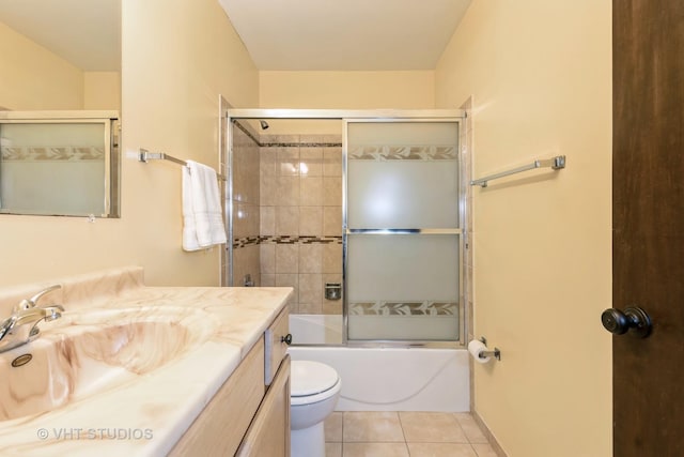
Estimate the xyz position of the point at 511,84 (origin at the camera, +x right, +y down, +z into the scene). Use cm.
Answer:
(75, -64, 139)

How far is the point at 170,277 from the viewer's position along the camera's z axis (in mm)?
1361

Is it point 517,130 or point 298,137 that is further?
point 298,137

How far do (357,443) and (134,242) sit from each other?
145 centimetres

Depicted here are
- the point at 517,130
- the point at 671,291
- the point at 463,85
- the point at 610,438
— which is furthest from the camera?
the point at 463,85

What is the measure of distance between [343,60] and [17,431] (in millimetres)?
2776

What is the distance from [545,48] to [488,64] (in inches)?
19.8

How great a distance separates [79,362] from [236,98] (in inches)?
77.3

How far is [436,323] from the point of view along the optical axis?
2023 mm

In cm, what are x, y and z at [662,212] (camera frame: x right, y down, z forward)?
(59, -3, 57)

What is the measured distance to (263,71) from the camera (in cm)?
276

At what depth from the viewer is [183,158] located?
1.49 m

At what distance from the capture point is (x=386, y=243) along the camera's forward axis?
80.1 inches

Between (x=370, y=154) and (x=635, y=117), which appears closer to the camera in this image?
(x=635, y=117)

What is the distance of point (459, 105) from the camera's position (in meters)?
2.07

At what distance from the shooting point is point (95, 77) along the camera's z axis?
3.12 feet

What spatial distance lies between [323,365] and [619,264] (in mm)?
1264

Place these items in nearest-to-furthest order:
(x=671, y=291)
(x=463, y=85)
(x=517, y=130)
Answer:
(x=671, y=291) < (x=517, y=130) < (x=463, y=85)

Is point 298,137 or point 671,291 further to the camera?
point 298,137

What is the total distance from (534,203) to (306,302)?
85.0 inches

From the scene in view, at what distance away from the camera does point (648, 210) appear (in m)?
0.60

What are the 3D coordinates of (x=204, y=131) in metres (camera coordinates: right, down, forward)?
(-0.76, -0.54, 1.74)

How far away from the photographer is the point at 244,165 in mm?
2451
